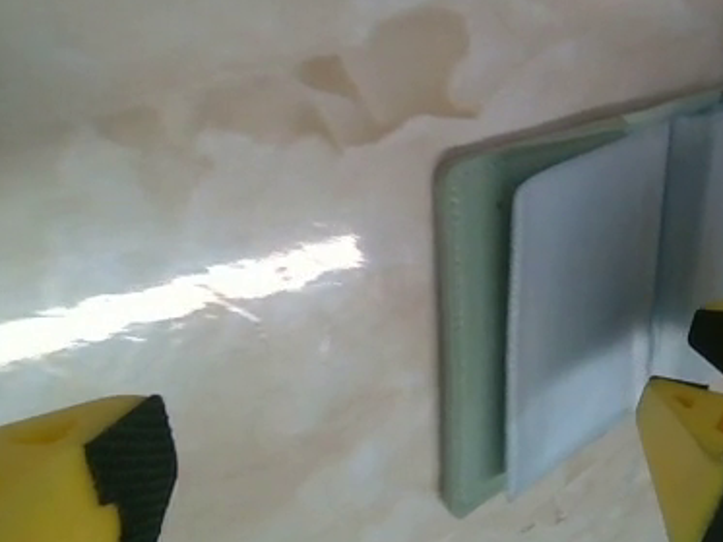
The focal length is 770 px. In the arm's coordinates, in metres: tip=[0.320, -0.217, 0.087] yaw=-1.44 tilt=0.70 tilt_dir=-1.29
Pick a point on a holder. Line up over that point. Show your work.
Holder: pixel (644, 271)
Going straight down, the gripper lands at: (239, 237)
Gap right in the image ~ 0.113 m
Gap up in the image ~ -0.043 m
Image right, in the arm's axes = (cos(yaw), sin(yaw)) = (cos(-1.44), sin(-1.44)) = (0.130, -0.991)
Image up, in the arm's axes = (-sin(yaw), cos(yaw)) = (0.991, 0.130)
Move = gap right * image right + gap up * image up = 0.113 * (0.130, -0.991) + (-0.043) * (0.991, 0.130) = (-0.028, -0.118) m
Target = tip + move = (0.320, -0.217) + (-0.028, -0.118) = (0.292, -0.335) m
Length of the move = sqrt((-0.028)**2 + (-0.118)**2) = 0.121 m
Already lined up (within 0.02 m)? 0.121 >= 0.02, so no
